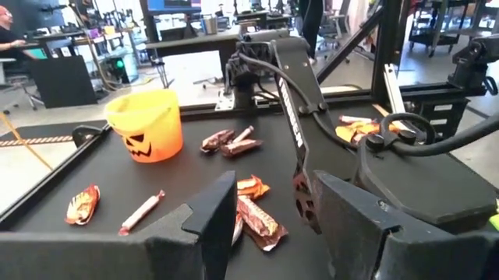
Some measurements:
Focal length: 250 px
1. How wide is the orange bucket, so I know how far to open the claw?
12.0 cm
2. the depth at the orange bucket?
45.7 cm
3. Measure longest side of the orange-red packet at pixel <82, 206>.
6.8 cm
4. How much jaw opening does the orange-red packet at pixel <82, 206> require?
3.9 cm
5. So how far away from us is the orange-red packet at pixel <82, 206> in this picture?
38.9 cm
